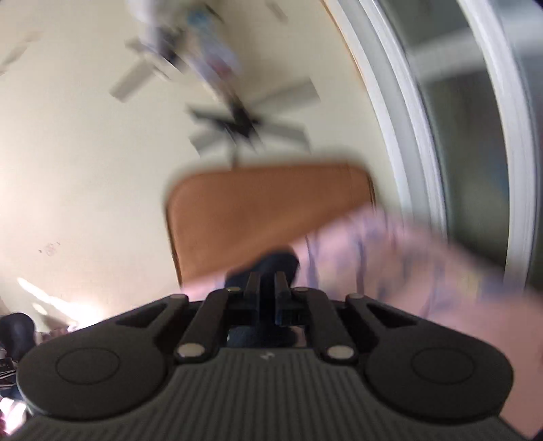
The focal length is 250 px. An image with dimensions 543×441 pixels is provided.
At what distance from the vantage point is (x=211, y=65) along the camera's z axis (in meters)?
0.314

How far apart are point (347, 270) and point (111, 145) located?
1.430ft

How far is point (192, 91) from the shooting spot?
14.86 inches

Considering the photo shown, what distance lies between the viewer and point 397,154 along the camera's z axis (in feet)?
1.340

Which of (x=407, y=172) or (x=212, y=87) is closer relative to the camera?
(x=212, y=87)

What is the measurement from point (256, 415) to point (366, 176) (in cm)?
45.3

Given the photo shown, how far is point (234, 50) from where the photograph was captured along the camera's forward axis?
0.366 m

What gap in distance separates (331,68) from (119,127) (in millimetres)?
396

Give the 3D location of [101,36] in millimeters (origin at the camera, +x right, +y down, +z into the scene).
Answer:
(-330, -366, 319)

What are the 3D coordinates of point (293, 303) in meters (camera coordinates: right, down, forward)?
(0.010, 0.032, 0.093)

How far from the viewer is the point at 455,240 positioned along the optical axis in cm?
39.1

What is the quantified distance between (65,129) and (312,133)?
481 mm

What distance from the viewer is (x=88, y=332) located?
0.181 feet

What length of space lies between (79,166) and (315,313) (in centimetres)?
49.8

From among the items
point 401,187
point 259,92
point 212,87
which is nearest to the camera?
point 212,87

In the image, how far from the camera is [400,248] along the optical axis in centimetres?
28.9

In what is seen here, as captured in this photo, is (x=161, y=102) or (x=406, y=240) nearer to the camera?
(x=406, y=240)

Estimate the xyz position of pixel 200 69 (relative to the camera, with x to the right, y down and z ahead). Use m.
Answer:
(-0.096, -0.220, 0.313)

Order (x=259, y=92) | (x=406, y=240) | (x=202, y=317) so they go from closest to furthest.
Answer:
(x=202, y=317) → (x=406, y=240) → (x=259, y=92)

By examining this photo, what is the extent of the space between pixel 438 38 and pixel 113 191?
0.602 meters

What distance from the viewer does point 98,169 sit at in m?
0.387

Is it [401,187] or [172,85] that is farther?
[401,187]

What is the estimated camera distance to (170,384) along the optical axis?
0.144ft
